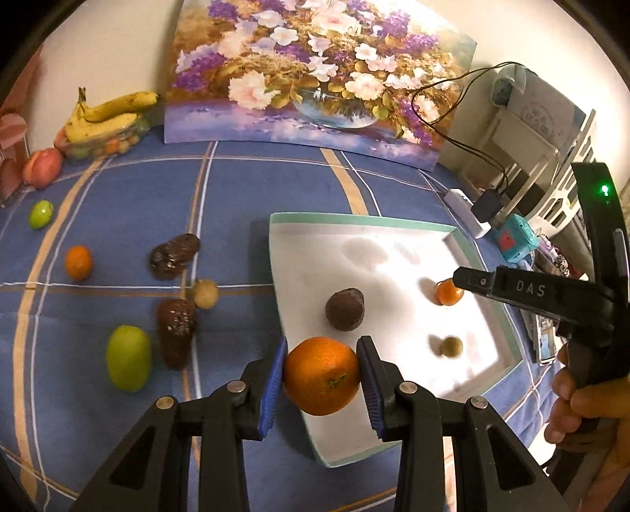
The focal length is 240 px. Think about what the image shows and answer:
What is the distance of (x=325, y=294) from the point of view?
23.3 cm

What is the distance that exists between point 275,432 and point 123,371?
120 millimetres

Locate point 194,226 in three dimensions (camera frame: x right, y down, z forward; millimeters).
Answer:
(-135, -55, 234)

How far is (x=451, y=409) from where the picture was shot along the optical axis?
6.4 centimetres

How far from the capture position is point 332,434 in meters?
0.161

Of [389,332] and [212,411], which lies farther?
[389,332]

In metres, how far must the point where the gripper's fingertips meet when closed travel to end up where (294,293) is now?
0.098

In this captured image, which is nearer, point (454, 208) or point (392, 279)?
point (392, 279)

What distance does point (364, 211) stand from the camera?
32.1 centimetres

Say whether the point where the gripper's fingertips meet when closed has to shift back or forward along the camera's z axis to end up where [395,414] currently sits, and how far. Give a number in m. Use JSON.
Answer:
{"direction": "back", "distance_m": 0.065}

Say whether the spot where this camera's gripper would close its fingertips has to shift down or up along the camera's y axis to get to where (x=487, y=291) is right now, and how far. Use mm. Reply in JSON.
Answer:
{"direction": "up", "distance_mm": 24}

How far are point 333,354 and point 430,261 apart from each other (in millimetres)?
263

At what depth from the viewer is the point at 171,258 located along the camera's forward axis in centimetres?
17.9

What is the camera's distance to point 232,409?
0.209 ft

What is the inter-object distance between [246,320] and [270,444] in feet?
0.345

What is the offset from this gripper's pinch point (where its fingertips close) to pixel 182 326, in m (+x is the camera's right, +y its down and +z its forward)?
(-0.100, 0.002, 0.025)

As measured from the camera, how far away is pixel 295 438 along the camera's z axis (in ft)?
0.504

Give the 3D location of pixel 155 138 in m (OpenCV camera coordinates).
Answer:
(-0.303, -0.259, 0.317)

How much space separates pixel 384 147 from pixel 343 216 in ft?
0.939

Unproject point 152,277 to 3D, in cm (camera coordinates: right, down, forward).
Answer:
(-15.7, 0.1, 19.0)

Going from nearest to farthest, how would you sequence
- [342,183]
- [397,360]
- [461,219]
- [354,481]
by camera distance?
[354,481]
[397,360]
[342,183]
[461,219]

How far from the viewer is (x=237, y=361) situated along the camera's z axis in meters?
0.177

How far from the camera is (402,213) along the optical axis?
0.349 meters

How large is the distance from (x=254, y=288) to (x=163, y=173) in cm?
22.9

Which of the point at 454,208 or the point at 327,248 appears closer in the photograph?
the point at 327,248

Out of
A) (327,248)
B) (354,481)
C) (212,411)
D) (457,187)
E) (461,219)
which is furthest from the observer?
(457,187)
